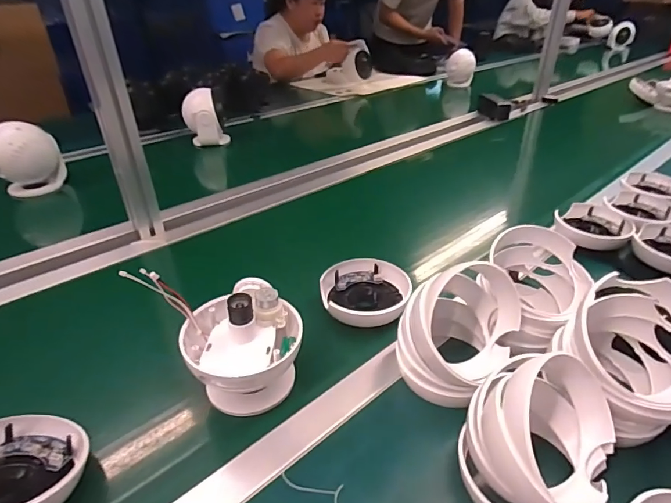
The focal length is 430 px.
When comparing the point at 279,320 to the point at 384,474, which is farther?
the point at 279,320

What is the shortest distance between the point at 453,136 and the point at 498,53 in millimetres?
1415

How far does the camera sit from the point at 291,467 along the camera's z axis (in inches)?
15.42

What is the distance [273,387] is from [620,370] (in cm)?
37.9

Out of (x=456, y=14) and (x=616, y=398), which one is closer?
(x=616, y=398)

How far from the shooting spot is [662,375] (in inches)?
16.33

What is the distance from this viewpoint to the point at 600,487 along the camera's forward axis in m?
0.342

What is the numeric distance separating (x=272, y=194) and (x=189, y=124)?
1.195ft

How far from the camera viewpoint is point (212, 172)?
120.5 cm

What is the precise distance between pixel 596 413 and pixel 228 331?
0.344m

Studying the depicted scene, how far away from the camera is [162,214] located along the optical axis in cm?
77.0

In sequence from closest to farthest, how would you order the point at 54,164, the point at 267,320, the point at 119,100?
the point at 267,320 → the point at 119,100 → the point at 54,164

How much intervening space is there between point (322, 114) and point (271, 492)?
1.735 meters

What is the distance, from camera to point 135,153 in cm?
68.5

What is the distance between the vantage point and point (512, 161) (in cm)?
171.3

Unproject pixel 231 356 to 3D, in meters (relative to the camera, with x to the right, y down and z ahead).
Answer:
(-0.100, 0.101, 0.420)

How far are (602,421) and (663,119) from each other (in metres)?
1.615

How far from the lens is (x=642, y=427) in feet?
1.223

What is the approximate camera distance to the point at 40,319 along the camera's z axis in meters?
0.717

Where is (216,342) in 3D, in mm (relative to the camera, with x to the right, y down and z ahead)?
(-116, 91, 431)

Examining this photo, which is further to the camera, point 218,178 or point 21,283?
point 218,178

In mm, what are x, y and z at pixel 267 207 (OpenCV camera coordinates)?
(-155, -102, 998)

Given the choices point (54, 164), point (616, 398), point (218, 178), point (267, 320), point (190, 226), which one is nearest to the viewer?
point (616, 398)
